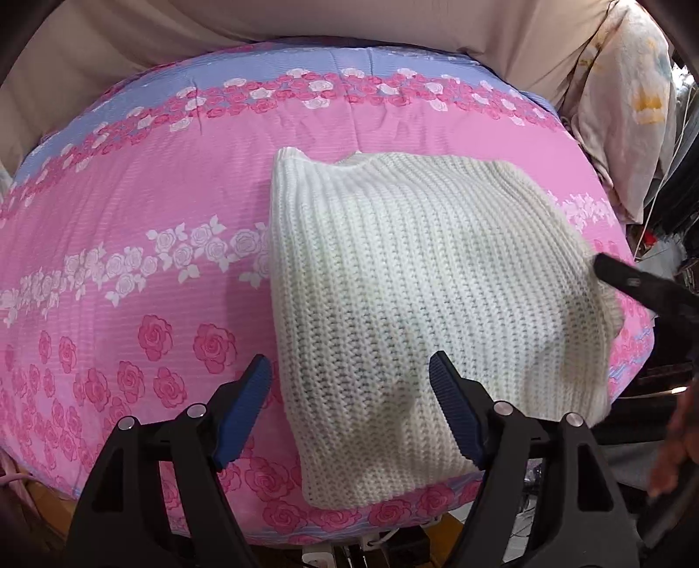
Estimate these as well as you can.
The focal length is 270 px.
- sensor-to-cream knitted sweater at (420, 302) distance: 14.3 cm
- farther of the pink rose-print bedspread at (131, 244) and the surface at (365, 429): the pink rose-print bedspread at (131, 244)
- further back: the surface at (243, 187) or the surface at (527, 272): the surface at (243, 187)
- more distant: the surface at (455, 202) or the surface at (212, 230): the surface at (212, 230)
